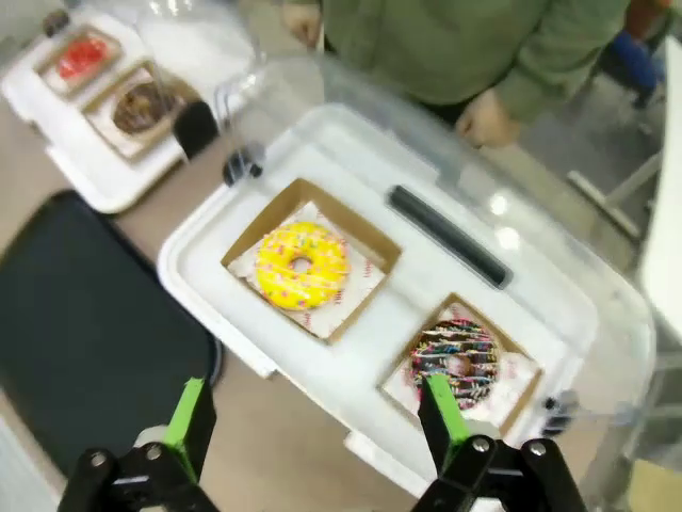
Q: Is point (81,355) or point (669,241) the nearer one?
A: point (81,355)
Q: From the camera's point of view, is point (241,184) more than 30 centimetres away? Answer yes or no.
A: yes
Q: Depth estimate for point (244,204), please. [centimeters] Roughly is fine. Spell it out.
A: forty-three centimetres
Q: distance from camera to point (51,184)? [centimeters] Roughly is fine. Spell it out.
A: forty-two centimetres
